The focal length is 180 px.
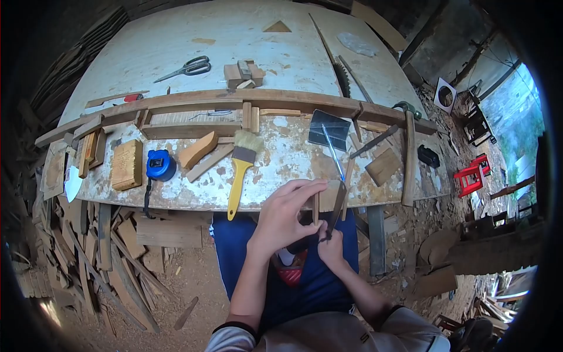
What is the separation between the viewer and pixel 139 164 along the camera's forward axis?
0.324m

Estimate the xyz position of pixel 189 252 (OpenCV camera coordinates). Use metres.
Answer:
(-0.545, 0.467, 0.952)

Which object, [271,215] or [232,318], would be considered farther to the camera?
[232,318]

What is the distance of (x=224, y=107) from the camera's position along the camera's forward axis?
36.7 cm

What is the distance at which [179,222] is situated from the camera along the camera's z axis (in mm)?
941

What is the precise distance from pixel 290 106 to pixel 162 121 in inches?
11.94

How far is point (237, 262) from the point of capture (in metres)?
0.416

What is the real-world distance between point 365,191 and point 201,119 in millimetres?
403

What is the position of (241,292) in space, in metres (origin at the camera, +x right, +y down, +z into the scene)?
(-0.079, 0.250, 0.327)

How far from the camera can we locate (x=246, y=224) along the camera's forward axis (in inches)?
16.42

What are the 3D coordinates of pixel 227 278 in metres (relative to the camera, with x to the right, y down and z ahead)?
(-0.137, 0.279, 0.429)

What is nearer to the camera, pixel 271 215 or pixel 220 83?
pixel 271 215

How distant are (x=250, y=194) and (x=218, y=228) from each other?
17.0cm

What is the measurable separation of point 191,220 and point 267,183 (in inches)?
32.17

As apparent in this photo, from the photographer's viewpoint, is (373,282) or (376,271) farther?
(373,282)

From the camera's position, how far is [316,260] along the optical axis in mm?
532

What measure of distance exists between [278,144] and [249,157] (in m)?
0.076

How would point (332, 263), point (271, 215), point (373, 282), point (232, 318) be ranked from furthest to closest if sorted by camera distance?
point (373, 282) > point (332, 263) > point (232, 318) > point (271, 215)

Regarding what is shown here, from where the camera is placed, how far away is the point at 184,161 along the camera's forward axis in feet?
1.033

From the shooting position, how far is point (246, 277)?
12.52 inches

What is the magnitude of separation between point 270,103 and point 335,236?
35.6 cm

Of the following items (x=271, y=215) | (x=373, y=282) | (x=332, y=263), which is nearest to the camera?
(x=271, y=215)

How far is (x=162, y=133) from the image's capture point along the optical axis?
0.331 meters
